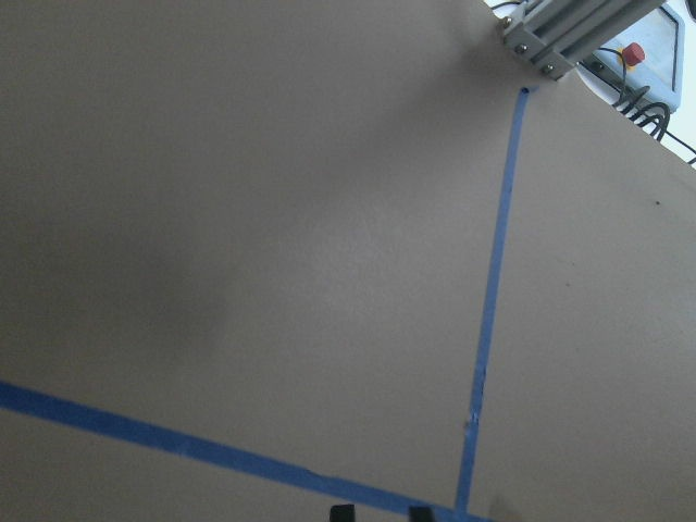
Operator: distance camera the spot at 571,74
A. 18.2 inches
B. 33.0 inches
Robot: A
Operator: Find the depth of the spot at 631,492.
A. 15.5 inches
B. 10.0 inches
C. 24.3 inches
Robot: A
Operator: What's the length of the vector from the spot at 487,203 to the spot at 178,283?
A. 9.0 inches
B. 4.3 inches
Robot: A
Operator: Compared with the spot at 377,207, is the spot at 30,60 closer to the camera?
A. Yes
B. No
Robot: A
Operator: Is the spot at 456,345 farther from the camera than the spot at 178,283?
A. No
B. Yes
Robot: B
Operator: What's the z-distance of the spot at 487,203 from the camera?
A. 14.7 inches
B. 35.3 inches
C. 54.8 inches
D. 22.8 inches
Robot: A
